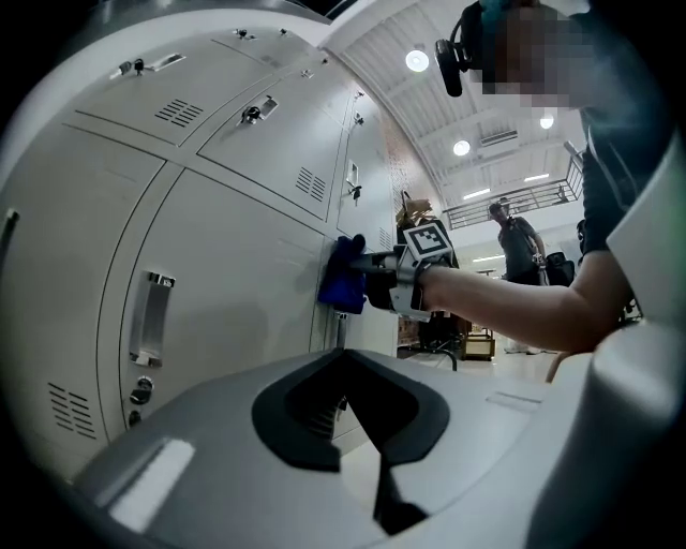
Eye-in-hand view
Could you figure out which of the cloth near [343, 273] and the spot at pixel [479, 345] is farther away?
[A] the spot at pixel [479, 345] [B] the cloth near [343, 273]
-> A
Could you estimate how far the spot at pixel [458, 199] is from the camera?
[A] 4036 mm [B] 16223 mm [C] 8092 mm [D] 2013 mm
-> A
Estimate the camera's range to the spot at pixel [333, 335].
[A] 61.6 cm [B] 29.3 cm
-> B
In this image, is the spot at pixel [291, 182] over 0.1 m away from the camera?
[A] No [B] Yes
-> B
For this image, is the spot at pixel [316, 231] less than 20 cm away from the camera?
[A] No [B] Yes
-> A
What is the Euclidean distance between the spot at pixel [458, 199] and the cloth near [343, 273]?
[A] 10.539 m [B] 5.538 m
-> B
